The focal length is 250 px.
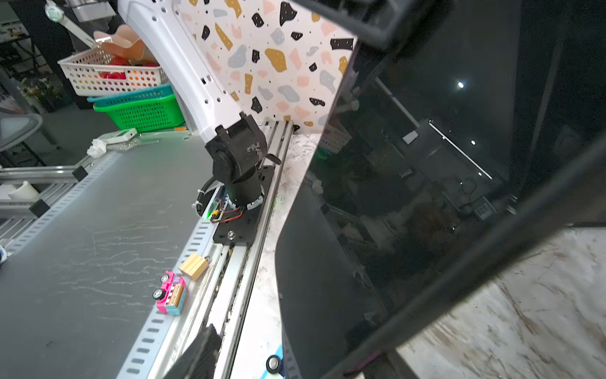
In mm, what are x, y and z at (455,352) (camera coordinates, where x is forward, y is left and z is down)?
(274, -164, 165)

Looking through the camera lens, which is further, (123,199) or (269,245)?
(123,199)

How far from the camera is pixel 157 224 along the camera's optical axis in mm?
450

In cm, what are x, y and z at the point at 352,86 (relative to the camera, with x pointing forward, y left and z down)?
(8.8, -1.7, -3.3)

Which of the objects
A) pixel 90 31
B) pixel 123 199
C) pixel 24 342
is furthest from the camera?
pixel 90 31

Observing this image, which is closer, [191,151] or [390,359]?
[390,359]

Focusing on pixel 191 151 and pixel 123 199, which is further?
pixel 191 151

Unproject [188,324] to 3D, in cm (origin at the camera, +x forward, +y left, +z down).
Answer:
(31.1, 14.9, 16.5)

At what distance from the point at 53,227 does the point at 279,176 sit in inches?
18.17

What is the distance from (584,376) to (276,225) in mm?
379

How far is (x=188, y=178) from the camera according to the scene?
54.6cm

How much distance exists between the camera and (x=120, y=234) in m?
0.439

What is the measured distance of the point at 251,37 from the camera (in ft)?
1.949

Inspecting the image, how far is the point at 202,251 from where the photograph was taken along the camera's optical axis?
1.303ft

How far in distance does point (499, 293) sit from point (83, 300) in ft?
1.868

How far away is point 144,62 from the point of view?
0.719 metres

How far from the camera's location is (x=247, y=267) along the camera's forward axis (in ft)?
1.215

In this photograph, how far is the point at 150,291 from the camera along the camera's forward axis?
351 mm

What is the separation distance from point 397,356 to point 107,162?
791 millimetres

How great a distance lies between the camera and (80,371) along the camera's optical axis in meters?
0.280

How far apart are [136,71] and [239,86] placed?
0.896ft

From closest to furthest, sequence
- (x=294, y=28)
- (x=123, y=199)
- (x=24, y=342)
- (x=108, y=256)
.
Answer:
(x=24, y=342) → (x=108, y=256) → (x=123, y=199) → (x=294, y=28)

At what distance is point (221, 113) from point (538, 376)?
1.492ft
